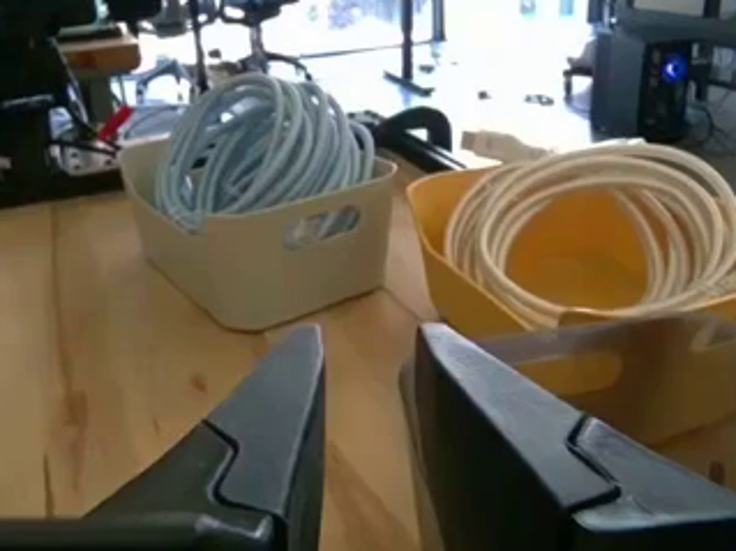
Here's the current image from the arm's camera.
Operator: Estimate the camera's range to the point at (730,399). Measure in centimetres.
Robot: 37.0 centimetres
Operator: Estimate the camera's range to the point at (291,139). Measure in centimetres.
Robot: 47.9 centimetres
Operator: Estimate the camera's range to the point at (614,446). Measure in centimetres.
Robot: 7.4 centimetres
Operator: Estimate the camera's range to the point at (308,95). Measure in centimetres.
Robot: 51.2 centimetres
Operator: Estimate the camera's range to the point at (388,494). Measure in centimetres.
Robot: 33.9 centimetres
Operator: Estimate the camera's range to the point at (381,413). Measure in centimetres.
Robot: 39.2 centimetres
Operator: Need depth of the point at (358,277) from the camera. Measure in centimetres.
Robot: 51.2 centimetres
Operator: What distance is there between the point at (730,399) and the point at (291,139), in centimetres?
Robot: 28.6 centimetres
